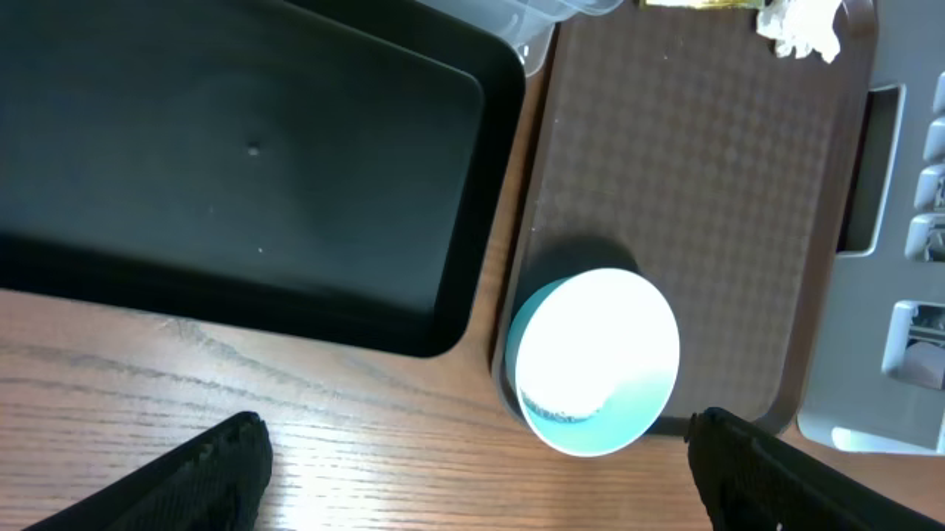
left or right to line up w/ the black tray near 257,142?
left
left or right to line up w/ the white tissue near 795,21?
right
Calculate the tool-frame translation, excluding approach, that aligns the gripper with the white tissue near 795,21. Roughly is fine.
24 cm right; 8 cm up
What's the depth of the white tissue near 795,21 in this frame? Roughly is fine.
36 cm
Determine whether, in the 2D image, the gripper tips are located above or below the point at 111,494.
above
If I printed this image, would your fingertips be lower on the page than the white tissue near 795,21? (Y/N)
Y
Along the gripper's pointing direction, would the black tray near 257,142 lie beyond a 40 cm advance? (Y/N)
N
